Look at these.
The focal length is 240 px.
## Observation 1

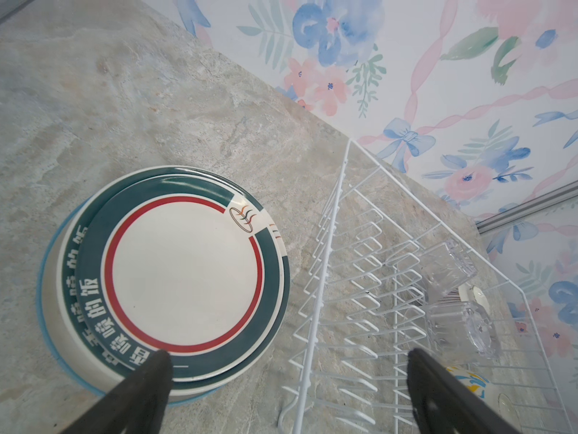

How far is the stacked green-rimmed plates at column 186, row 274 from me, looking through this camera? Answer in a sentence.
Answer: It's roughly 25.0 centimetres from the lens.
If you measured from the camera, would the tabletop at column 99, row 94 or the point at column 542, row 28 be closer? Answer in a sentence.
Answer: The tabletop at column 99, row 94 is closer.
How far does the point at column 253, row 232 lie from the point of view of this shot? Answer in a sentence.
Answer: That's 29.0 centimetres.
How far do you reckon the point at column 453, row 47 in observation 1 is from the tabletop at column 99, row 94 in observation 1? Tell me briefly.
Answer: ~57.2 centimetres
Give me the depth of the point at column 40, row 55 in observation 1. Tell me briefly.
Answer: Maybe 27.3 centimetres.
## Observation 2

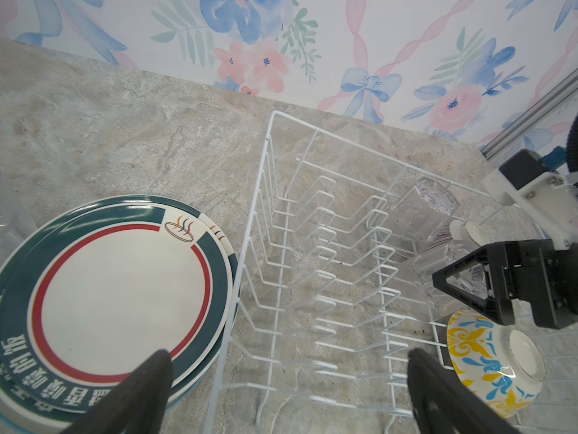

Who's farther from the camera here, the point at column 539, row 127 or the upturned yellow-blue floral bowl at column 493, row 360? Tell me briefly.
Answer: The point at column 539, row 127.
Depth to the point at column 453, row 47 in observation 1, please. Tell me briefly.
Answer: Looks like 45.2 centimetres.
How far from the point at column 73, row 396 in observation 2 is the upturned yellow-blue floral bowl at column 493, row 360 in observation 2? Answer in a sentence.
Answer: They're about 42.0 centimetres apart.
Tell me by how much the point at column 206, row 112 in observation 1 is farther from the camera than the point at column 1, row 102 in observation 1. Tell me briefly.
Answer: About 13.7 centimetres further away.
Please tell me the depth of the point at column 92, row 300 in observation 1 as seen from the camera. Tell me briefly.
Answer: Approximately 17.7 centimetres.
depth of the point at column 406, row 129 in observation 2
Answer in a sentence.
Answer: It's 67.8 centimetres away.
